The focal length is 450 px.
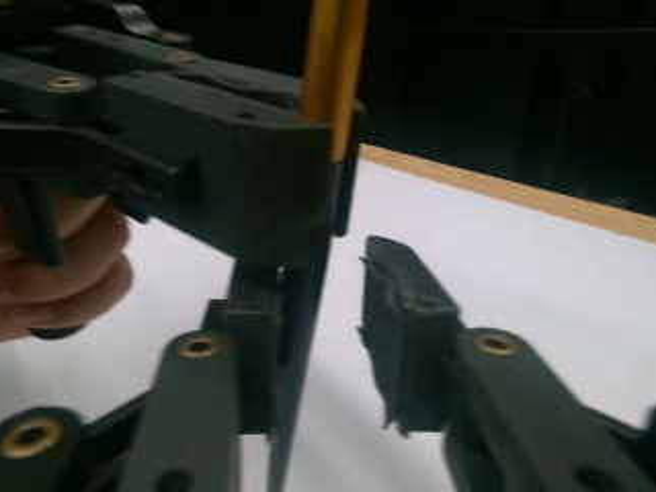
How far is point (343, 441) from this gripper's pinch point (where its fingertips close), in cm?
12.5

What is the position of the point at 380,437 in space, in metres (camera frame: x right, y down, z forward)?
(0.023, 0.088, 0.208)

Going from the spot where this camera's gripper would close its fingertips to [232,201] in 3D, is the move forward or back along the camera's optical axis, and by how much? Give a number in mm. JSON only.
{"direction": "back", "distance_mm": 40}

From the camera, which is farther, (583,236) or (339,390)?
(583,236)

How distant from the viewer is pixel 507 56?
54.53 inches

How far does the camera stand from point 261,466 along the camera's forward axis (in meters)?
0.19

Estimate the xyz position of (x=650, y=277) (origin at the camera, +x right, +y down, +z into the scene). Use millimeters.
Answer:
(216, 21, 322)

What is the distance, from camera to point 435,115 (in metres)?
1.50

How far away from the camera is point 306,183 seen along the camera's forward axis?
2.83 inches

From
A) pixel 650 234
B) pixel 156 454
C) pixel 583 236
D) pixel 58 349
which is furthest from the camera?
pixel 650 234

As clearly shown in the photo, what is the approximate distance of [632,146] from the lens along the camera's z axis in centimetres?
178.2

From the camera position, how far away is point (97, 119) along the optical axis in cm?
8.5

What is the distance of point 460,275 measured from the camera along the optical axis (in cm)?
32.7

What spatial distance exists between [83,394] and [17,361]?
0.06 m

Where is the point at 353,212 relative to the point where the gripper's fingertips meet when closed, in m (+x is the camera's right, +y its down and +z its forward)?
(0.025, -0.038, 0.312)

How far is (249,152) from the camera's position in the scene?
0.07m

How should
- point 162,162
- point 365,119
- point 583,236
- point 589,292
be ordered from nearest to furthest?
point 162,162, point 589,292, point 583,236, point 365,119

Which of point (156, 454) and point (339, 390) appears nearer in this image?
point (156, 454)

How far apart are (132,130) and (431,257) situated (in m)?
0.29

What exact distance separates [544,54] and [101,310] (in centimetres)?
151.3

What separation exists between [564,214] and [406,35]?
1056 millimetres

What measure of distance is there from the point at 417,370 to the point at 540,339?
0.717 feet

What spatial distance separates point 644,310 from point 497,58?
51.11 inches

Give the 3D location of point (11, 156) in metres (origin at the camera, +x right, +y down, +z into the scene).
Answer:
(-0.063, -0.018, 0.083)

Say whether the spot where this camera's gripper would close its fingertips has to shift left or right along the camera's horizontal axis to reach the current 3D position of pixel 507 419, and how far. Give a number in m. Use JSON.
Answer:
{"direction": "right", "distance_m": 0.024}

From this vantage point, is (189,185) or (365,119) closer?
(189,185)

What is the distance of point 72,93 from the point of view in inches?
3.14
